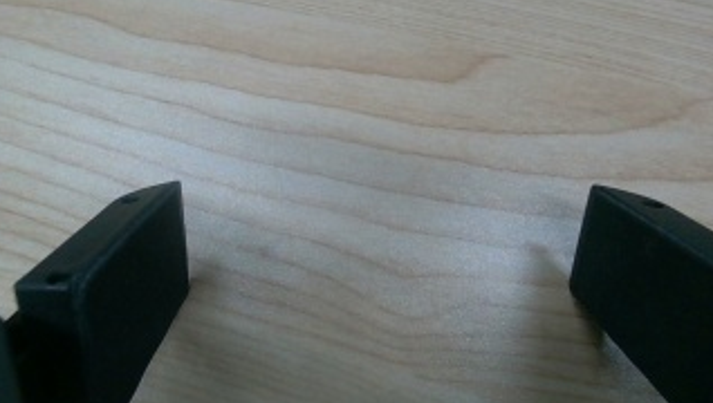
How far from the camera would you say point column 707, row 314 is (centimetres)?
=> 6.6cm
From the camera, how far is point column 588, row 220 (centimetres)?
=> 8.9cm
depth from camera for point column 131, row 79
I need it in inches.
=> 4.8in
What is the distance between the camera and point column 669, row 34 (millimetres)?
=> 137mm
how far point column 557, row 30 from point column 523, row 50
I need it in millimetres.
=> 13mm
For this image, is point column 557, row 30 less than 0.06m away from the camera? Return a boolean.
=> False
